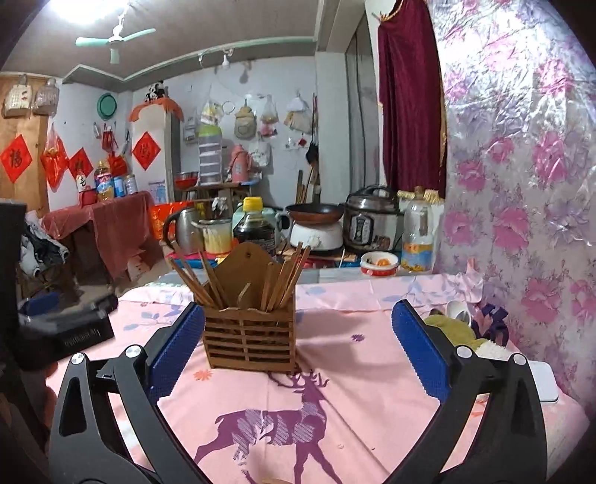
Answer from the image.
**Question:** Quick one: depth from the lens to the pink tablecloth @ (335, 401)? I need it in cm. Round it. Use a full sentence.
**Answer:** The z-distance from the camera to the pink tablecloth @ (335, 401) is 24 cm.

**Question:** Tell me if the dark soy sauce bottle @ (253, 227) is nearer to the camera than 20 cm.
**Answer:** Nope.

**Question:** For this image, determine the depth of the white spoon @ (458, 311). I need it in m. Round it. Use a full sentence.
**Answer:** The range from the camera to the white spoon @ (458, 311) is 0.40 m.

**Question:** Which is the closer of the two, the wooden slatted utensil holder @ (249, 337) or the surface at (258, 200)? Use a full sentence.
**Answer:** Between the wooden slatted utensil holder @ (249, 337) and the surface at (258, 200), the one more in the foreground is the wooden slatted utensil holder @ (249, 337).

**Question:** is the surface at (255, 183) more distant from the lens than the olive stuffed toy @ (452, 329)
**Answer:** Yep.

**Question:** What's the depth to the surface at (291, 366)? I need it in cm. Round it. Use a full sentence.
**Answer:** The surface at (291, 366) appears at a camera distance of 31 cm.

